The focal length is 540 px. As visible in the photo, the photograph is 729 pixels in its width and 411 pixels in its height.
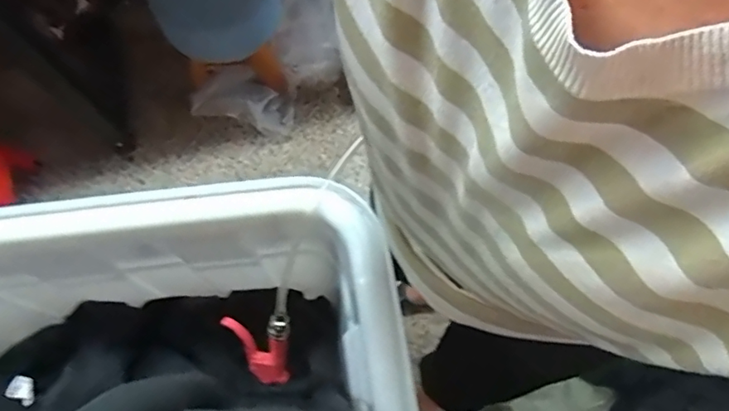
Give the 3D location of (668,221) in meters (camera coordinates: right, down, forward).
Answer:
(0.105, 0.006, 0.186)

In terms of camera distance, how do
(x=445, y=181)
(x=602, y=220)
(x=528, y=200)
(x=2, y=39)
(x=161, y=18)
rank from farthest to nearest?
1. (x=2, y=39)
2. (x=161, y=18)
3. (x=445, y=181)
4. (x=528, y=200)
5. (x=602, y=220)

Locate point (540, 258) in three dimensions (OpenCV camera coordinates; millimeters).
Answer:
(82, 24, 251)

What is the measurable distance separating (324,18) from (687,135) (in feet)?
4.368

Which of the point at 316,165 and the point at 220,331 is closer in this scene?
the point at 220,331

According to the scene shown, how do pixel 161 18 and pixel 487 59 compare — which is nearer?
pixel 487 59

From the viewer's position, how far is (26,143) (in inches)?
53.36

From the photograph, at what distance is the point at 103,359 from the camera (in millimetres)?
763

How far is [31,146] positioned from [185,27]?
535 millimetres

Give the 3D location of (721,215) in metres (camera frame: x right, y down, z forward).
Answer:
(0.113, 0.003, 0.171)

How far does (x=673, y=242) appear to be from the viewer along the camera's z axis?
0.188 m

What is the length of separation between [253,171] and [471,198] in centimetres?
121.5

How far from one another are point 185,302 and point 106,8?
3.300 feet

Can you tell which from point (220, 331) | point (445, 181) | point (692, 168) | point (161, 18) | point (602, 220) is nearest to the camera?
point (692, 168)

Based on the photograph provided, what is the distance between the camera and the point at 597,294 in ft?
0.758

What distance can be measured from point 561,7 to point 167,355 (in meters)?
0.779

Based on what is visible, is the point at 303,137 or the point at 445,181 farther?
the point at 303,137

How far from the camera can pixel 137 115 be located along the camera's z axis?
1535mm

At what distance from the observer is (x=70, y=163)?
145.1 centimetres

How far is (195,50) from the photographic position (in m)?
1.208

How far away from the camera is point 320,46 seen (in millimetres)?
1401

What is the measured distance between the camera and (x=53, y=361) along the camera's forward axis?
0.787 m

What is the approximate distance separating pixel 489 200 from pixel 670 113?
0.337ft
